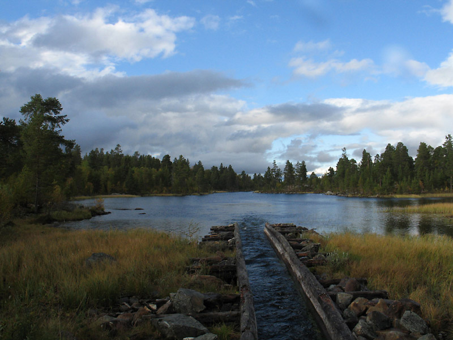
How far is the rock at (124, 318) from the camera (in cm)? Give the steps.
Edges: (117, 316), (132, 318)
Physical span: about 34.1 cm
Span in the image = sqrt((132 - 117)^2 + (318 - 316)^2) = 15 px
Focal length: about 270 px
Distance from the camera = focal length * physical span / span in the image = 270 * 34.1 / 15 = 613.8 cm
